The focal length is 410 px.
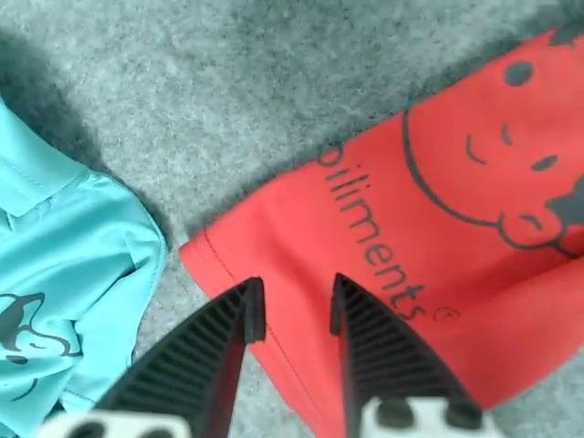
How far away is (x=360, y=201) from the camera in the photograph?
185 millimetres

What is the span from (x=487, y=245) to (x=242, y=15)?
0.147 m

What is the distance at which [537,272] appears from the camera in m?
0.185

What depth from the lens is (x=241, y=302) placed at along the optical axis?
0.117 meters

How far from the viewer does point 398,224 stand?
7.37 inches

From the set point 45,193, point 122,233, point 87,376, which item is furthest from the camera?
point 87,376

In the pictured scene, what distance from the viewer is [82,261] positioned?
0.648 feet

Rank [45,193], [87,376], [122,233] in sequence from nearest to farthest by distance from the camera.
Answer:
[45,193] → [122,233] → [87,376]

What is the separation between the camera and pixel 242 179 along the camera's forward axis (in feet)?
0.643

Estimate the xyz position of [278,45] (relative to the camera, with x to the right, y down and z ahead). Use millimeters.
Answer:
(-5, -76, 178)

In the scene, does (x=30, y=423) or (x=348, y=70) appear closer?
(x=348, y=70)

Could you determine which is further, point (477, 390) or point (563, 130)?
point (477, 390)

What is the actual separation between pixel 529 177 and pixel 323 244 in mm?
93

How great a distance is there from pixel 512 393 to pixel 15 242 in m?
0.251

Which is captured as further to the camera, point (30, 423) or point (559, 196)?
point (30, 423)

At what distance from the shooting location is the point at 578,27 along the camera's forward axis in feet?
0.532

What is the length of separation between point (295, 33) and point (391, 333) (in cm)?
13.4

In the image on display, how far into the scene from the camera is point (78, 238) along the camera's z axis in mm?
194

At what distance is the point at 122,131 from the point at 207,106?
42 mm

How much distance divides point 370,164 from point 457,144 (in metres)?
0.038

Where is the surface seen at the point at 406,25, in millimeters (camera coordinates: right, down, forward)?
(49, -82, 174)

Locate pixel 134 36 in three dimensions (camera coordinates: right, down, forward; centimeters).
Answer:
(-6.8, -8.0, 18.0)

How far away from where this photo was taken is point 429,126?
17.7 centimetres
